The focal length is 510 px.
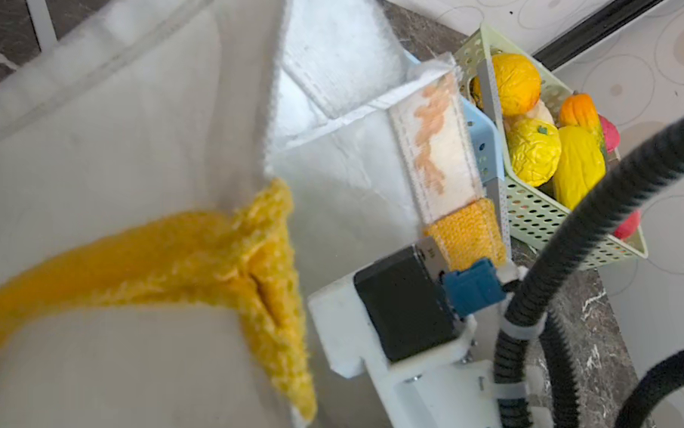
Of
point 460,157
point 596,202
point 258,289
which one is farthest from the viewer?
point 460,157

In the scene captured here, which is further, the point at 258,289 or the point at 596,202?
the point at 596,202

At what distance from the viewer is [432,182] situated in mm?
220

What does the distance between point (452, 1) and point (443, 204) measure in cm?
58.8

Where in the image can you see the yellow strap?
(84, 276)

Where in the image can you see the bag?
(92, 130)

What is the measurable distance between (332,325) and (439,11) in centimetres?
66.6

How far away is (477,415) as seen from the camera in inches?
6.61

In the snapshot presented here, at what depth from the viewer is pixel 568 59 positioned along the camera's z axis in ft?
2.867

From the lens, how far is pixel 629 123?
821 millimetres

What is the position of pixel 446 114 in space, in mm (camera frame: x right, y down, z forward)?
(40, -37, 204)

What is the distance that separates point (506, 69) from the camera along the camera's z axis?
59.7 cm

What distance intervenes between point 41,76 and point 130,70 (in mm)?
36

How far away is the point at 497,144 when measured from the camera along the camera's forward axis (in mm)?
519

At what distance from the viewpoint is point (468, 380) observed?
166 millimetres

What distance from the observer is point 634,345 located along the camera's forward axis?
800mm

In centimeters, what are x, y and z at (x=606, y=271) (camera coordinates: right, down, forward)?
(40.7, 8.3, 82.7)

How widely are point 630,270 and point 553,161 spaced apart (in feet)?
1.059

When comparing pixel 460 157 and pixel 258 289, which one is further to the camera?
pixel 460 157
